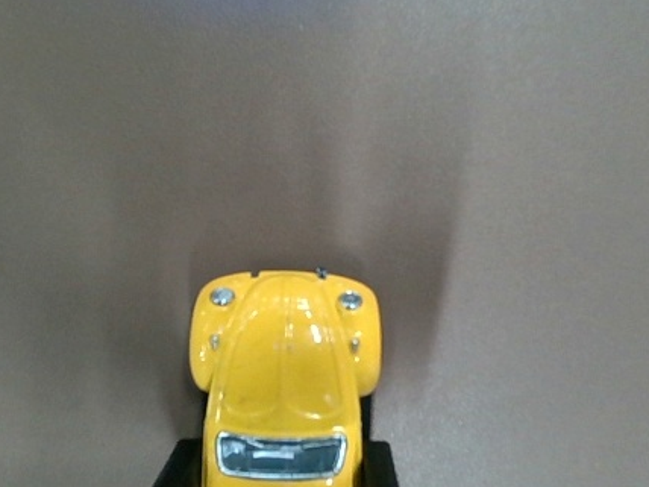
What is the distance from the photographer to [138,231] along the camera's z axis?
153 millimetres

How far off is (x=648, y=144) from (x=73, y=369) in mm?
164

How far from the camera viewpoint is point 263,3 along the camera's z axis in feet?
0.474

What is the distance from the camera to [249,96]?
0.148 meters

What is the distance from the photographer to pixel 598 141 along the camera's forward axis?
0.152 metres

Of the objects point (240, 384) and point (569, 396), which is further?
point (569, 396)

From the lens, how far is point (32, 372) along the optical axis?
158 mm

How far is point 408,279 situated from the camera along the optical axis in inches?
6.18

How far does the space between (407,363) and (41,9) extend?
0.425ft

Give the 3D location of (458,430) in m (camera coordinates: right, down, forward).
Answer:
(0.038, 0.053, 0.164)

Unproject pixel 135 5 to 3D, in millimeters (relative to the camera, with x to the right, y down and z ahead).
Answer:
(-46, -58, 144)

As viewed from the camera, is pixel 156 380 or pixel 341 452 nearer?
pixel 341 452

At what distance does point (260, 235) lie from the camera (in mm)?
154

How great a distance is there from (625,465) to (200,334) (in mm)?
128

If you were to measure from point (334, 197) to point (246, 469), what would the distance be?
0.228 feet

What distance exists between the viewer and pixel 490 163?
0.500ft

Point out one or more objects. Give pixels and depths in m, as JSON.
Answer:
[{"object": "yellow beetle car", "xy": [281, 425], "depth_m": 0.134}]
